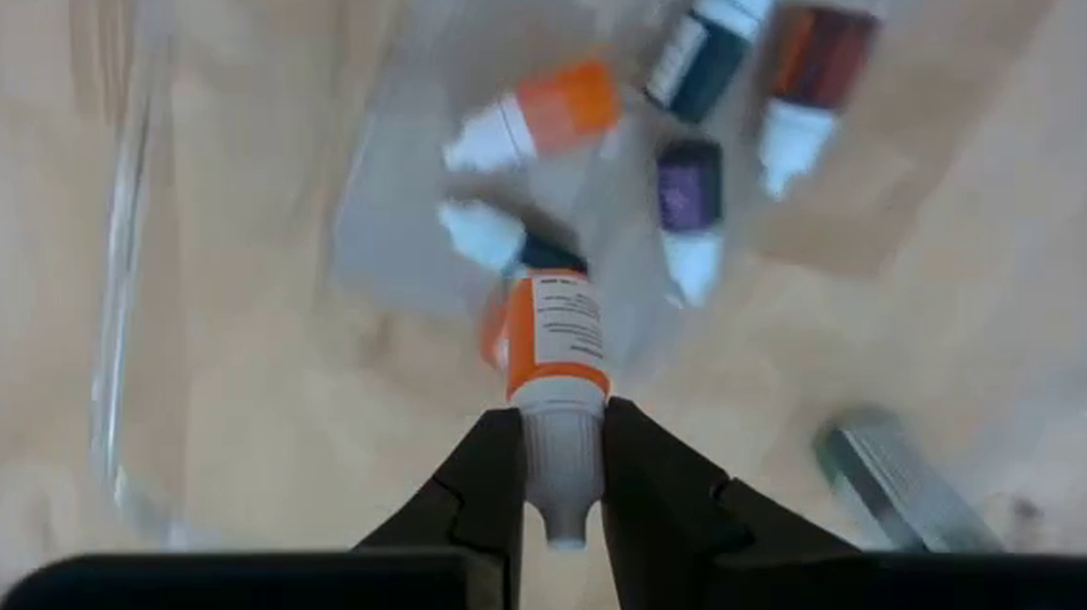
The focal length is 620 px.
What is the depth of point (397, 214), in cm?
18.2
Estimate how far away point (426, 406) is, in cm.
22.2
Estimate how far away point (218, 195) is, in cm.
17.9
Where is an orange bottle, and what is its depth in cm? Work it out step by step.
Location: (561, 107)
Endpoints: (445, 149), (617, 92)
Span in pixels = √((617 − 445)² + (149 − 92)²) = 181 px
Real span ≈ 4.8 cm
Depth = focal length × real span / span in pixels = 620 × 4.8 / 181 = 16.4 cm
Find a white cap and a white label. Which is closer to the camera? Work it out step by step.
White cap: at (798, 126), depth ≈ 15.3 cm
White label: at (565, 296), depth ≈ 11.4 cm
Compare the depths: 11.4 < 15.3
Closer: white label
